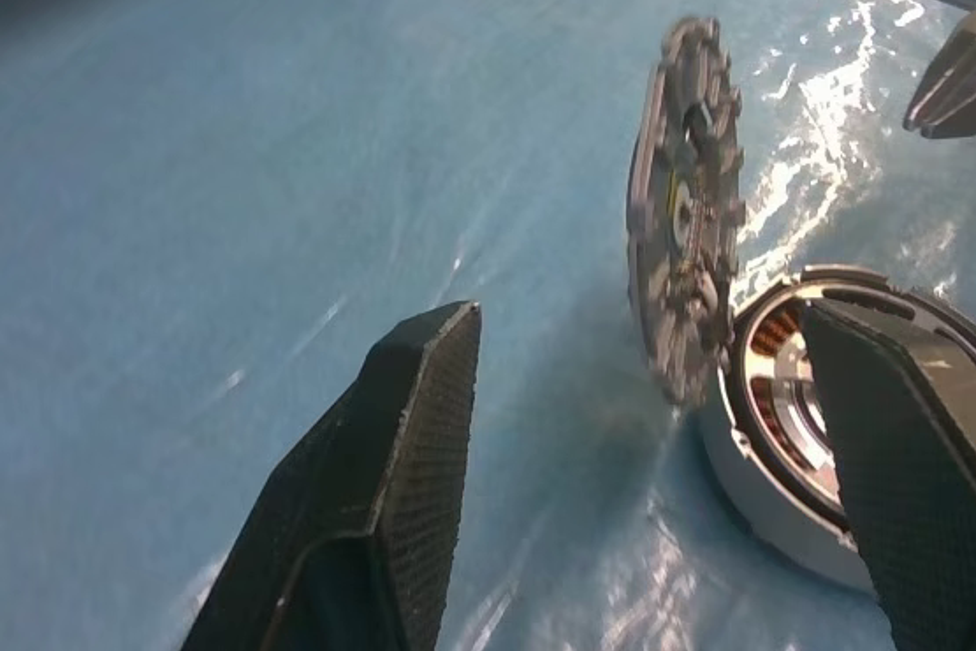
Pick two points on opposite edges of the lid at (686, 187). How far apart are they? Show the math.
Real span ≈ 8.9 cm
Edges: (686, 20), (686, 405)
Span in the image = 405 - 20 = 385 px
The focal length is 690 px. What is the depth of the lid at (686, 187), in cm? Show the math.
Depth = focal length · real span / span in the image = 690 · 8.9 / 385 = 16.0 cm
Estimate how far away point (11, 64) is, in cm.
29.9
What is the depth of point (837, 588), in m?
0.183
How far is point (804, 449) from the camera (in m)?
0.184
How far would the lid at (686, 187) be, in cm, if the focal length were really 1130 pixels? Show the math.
Depth = focal length · real span / span in the image = 1130 · 8.9 / 385 = 26.1 cm
